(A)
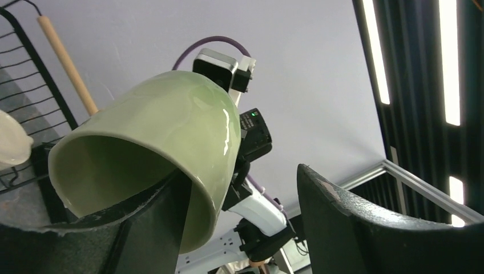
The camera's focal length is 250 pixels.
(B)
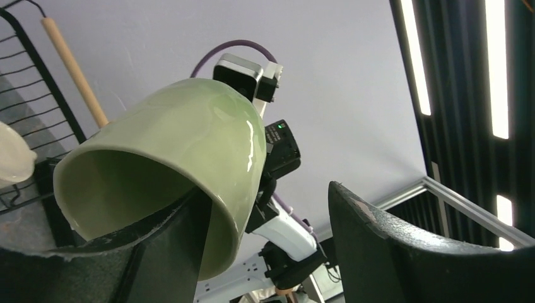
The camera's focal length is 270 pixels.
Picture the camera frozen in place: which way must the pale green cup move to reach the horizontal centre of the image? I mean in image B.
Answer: Right.
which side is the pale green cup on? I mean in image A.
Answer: Left.
